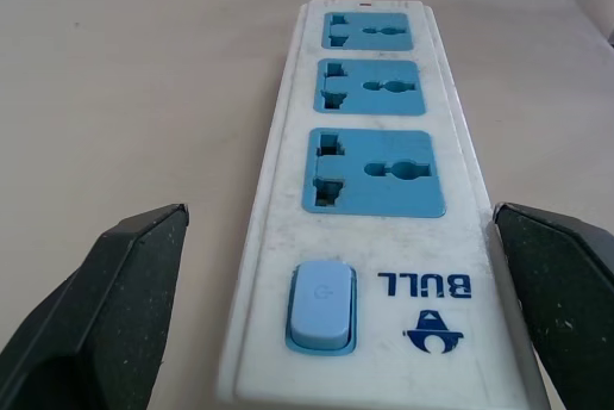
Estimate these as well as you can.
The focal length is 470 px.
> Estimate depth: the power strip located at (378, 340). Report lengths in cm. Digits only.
8.1
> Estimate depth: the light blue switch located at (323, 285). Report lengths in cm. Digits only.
8.6
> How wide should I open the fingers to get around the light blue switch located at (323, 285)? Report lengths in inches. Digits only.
0.4
